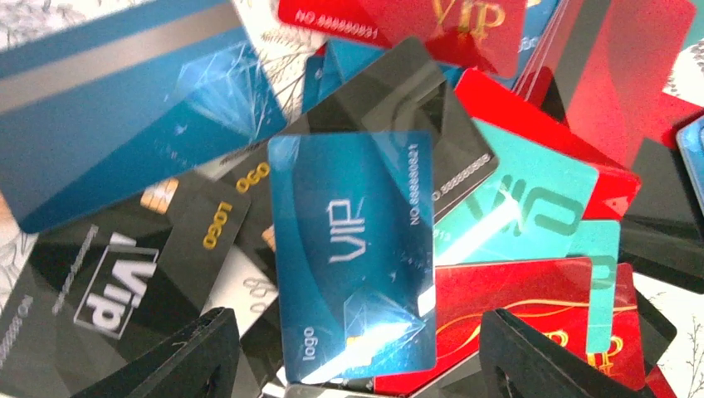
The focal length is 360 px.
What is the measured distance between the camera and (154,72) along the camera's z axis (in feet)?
0.37

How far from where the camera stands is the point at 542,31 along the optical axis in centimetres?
13.1

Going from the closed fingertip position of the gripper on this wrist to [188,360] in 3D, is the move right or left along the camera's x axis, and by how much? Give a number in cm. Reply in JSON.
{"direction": "left", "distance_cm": 3.4}

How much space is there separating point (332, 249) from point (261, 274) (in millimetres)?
26

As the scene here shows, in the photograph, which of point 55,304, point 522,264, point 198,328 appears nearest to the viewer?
point 198,328

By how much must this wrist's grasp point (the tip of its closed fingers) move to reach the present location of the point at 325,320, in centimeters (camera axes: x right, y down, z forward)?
(-1.2, 0.8, 2.8)

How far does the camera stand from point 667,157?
0.15m

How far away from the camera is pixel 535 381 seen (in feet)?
0.21

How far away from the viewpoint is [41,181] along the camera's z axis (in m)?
0.11

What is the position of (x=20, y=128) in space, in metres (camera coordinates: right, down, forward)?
(-0.100, -0.021, 0.107)

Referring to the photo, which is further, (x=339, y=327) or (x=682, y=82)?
(x=682, y=82)

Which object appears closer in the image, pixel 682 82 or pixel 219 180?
pixel 219 180

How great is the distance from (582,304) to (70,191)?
0.18m

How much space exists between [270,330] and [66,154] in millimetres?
85

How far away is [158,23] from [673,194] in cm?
20.7

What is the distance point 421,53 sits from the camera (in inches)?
4.72

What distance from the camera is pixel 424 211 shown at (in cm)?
12.3

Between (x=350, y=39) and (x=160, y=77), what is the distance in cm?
6.2

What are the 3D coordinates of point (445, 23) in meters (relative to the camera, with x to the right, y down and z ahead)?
(0.032, -0.060, 0.124)

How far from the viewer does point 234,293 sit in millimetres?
120

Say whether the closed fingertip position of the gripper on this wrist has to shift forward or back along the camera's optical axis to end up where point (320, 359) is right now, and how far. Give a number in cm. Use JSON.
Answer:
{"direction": "forward", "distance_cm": 2.9}

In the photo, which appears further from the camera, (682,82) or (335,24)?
(682,82)

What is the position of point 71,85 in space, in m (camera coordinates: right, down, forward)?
(-0.086, -0.034, 0.109)

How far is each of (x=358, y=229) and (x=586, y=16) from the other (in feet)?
0.38

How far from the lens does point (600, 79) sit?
0.443ft

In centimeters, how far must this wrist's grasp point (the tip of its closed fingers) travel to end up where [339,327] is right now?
3.1

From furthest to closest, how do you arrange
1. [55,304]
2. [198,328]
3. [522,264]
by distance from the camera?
[522,264] > [55,304] > [198,328]
